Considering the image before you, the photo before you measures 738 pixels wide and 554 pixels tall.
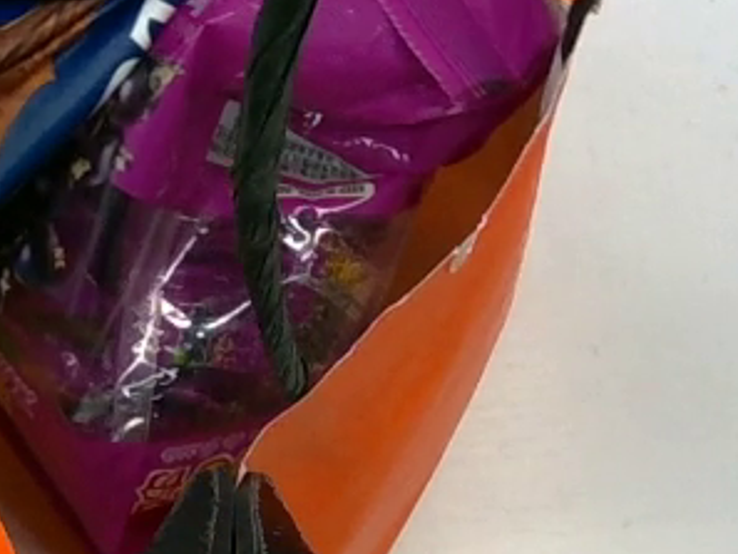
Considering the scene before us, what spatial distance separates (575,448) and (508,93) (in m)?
0.257

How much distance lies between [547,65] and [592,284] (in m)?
0.256

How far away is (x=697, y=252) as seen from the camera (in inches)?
17.18

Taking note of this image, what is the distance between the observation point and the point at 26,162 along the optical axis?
174mm

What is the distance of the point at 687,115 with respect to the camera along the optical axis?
1.487 ft

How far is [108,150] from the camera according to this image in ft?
0.592

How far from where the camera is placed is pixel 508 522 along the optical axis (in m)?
0.394

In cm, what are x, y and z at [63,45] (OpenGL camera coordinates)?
(-5.3, 4.0, -17.0)

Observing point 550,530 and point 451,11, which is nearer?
point 451,11

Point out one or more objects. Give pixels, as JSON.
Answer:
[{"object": "cord handle", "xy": [272, 95]}]

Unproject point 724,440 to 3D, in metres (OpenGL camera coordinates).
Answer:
(0.144, -0.068, -0.415)

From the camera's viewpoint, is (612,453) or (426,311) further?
(612,453)

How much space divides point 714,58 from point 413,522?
245 millimetres

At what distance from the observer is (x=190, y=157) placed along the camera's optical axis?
0.598 feet

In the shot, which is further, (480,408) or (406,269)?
(480,408)

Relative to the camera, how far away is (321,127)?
17.4 centimetres

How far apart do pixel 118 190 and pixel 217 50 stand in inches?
1.22

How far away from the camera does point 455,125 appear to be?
177 millimetres
